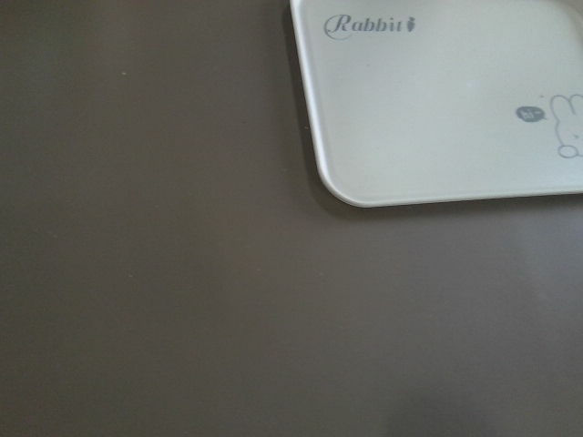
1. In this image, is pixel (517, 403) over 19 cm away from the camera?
yes
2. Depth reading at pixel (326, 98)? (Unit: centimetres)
34.3 cm
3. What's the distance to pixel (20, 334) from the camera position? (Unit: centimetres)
28.1 cm
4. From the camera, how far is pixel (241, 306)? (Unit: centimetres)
29.5 cm
